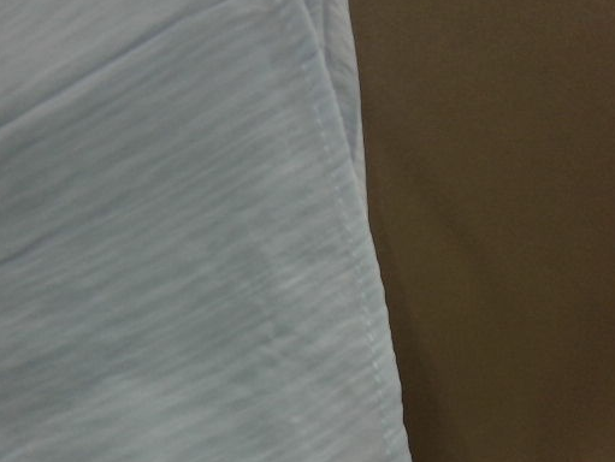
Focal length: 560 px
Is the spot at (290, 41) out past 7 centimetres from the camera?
Yes.
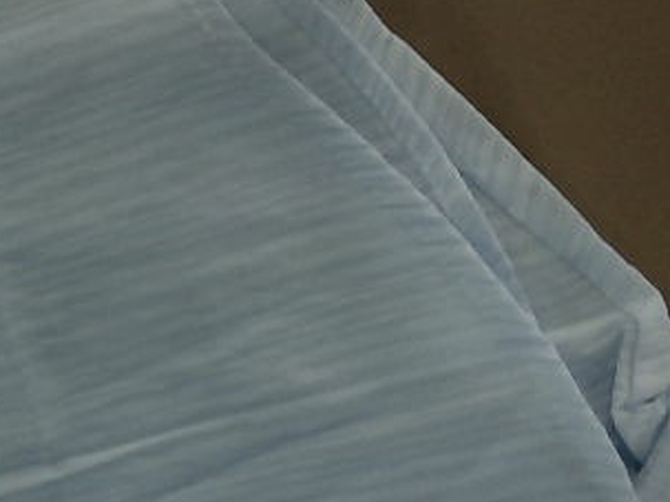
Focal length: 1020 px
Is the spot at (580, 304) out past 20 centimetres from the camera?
Yes.
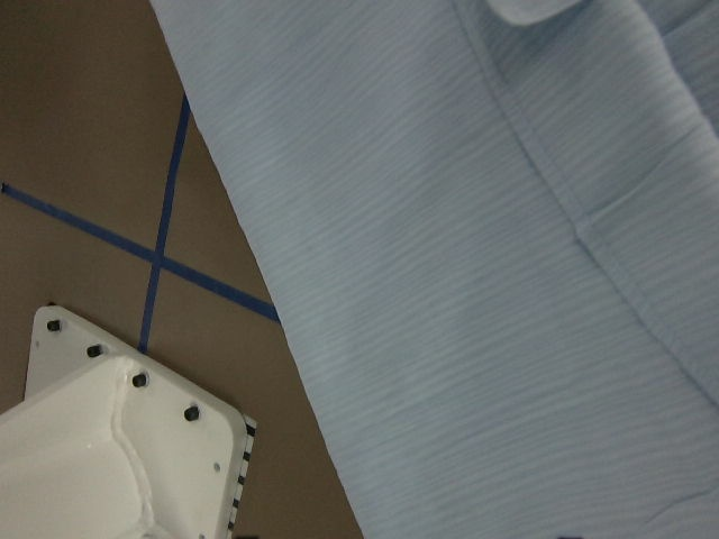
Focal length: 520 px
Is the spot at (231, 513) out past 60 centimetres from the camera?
No.
